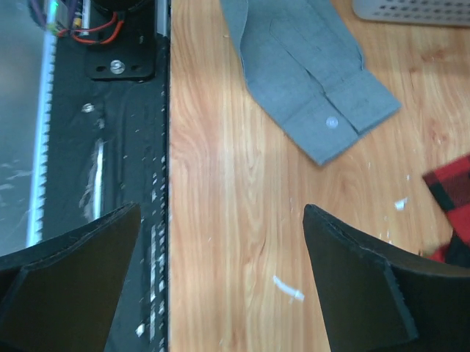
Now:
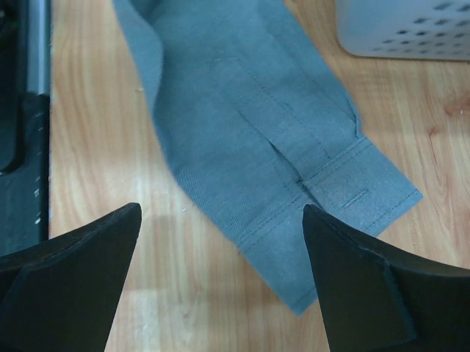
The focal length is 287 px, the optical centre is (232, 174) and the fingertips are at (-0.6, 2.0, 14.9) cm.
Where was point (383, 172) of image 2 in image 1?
[377, 91]
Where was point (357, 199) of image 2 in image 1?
[359, 105]
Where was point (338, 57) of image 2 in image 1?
[353, 21]
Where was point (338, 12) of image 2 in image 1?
out of view
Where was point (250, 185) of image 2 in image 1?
[293, 94]
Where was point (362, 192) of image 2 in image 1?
[363, 101]
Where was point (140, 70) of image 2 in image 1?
[228, 22]
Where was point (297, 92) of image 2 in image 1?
[324, 40]
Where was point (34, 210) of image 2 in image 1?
[160, 103]
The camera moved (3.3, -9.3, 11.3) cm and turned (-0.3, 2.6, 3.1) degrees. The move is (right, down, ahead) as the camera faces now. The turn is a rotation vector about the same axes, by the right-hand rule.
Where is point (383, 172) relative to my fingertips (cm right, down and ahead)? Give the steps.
Same point in image 1: (377, 91)
Lens distortion: small
Corrected for the turn = (377, 91) rotated by (0.3, -2.6, -3.1) degrees = (357, 84)
Shift in y = 84 - 172 = -88 px
Pixels from centre = 84 - 174 = -90 px
Depth = (focal length * move down - pixels from centre * move ahead) / shift = (287 * (-9.3) - (-90) * 11.3) / (-88) = (-2669.1 - (-1017)) / (-88) = -1652.1 / (-88) = 18.8 cm
Right of the camera = (x - centre x) * depth / focal length = (383 - 232) * 18.8 / 287 = 9.9 cm
Down from the camera = (y - centre y) * depth / focal length = (172 - 174) * 18.8 / 287 = -0.1 cm
From the fingertips = (right, down, depth) - fingertips = (9.9, -0.1, 18.8) - (-0.6, 2.0, 14.9) = (10.5, -2.1, 3.9) cm
Between the fingers? no
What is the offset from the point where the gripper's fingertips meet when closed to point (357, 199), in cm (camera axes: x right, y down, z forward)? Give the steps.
Same point in image 1: (359, 105)
Lens distortion: small
Corrected for the turn = (359, 105) rotated by (0.3, -2.6, -3.1) degrees = (340, 98)
Shift in y = 98 - 199 = -101 px
Pixels from centre = 98 - 174 = -76 px
Depth = (focal length * move down - pixels from centre * move ahead) / shift = (287 * (-9.3) - (-76) * 11.3) / (-101) = (-2669.1 - (-858.8)) / (-101) = -1810.3 / (-101) = 17.9 cm
Right of the camera = (x - centre x) * depth / focal length = (357 - 232) * 17.9 / 287 = 7.8 cm
Down from the camera = (y - centre y) * depth / focal length = (199 - 174) * 17.9 / 287 = 1.6 cm
From the fingertips = (right, down, depth) - fingertips = (7.8, 1.6, 17.9) - (-0.6, 2.0, 14.9) = (8.4, -0.4, 3.0) cm
Between the fingers? no
